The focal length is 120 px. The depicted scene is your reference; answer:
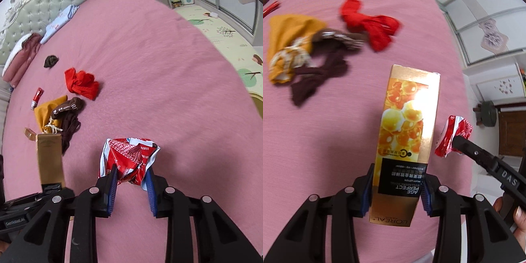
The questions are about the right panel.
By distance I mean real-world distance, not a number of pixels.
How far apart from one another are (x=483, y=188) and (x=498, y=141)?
1.184m

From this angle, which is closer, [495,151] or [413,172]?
[413,172]

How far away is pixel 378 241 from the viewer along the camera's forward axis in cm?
17.9

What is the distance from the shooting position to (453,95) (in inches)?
11.43

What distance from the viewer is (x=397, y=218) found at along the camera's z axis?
84mm

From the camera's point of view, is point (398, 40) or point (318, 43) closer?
point (318, 43)

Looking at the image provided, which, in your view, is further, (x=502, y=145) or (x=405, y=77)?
(x=502, y=145)

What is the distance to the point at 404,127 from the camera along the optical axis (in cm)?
7.9

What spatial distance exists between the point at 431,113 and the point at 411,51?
0.223m

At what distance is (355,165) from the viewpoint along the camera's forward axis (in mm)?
174

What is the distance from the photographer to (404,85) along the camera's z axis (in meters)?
0.078

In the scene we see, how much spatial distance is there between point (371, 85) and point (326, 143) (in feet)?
0.365

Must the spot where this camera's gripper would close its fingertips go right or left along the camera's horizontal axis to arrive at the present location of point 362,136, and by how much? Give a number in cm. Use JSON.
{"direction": "left", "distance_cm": 4.9}

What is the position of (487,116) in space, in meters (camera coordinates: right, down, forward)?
(1.063, -0.179, 1.130)

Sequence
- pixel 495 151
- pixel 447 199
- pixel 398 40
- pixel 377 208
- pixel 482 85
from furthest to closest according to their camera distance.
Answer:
pixel 495 151 > pixel 482 85 > pixel 398 40 > pixel 377 208 > pixel 447 199

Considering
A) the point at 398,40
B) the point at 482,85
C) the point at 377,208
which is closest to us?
the point at 377,208

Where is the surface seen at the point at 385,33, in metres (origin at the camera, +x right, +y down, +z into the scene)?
(-0.017, -0.172, 0.169)

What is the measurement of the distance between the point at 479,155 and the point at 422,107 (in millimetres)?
108

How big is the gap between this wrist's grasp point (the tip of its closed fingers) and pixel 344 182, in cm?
9.1

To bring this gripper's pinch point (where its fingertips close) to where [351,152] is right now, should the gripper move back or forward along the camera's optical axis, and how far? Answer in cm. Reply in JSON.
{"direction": "forward", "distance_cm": 4.3}

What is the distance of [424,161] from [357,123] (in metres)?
0.126

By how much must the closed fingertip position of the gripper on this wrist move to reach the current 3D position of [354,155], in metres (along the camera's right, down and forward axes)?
(-0.059, -0.004, 0.045)

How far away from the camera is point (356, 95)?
17.8cm

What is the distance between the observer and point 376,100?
0.193 metres

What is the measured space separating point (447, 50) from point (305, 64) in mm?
365

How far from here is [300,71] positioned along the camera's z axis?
0.406 ft

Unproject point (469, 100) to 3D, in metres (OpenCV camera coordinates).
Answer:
(0.891, -0.377, 1.265)
